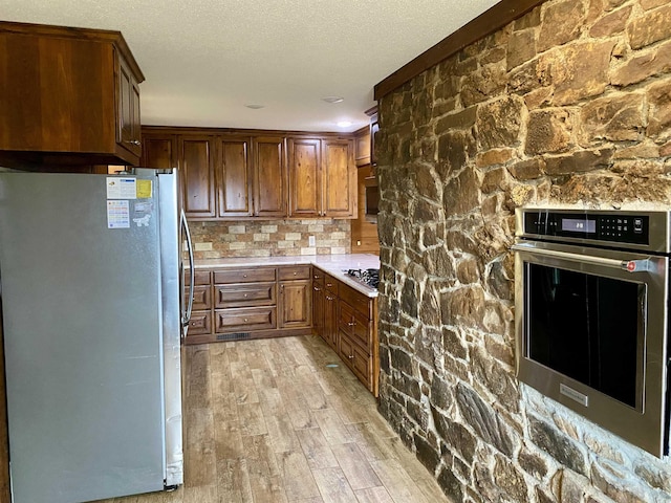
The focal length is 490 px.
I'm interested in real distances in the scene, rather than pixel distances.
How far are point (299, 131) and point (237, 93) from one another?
188 cm

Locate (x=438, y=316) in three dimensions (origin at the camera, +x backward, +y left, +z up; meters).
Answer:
(-2.62, -0.56, -0.35)

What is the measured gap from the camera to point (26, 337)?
7.87 feet

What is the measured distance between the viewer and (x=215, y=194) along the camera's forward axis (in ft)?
17.3

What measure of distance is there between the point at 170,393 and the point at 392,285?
1.51 metres

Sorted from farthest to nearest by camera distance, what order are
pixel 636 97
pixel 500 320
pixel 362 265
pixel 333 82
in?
pixel 362 265, pixel 333 82, pixel 500 320, pixel 636 97

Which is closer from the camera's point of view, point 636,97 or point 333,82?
point 636,97

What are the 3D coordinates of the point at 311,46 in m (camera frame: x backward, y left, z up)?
(-2.53, 0.12, 1.06)

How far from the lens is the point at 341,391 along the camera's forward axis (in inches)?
157

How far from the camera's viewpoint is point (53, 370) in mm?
2439

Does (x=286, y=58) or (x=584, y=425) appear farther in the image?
(x=286, y=58)

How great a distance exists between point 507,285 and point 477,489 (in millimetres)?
1030

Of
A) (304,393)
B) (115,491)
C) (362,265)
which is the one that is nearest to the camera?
(115,491)

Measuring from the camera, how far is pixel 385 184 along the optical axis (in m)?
3.30

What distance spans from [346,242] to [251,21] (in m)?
4.11

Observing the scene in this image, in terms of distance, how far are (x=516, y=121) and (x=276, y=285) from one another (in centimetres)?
379

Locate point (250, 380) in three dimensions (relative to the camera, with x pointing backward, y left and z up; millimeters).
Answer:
(-4223, 741, -1123)

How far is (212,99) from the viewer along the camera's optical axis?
147 inches

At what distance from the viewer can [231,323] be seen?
527 cm

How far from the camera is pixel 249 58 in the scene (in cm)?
271

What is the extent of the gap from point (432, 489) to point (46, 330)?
2.16 meters

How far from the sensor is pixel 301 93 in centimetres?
359

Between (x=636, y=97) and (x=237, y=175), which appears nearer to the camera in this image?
(x=636, y=97)
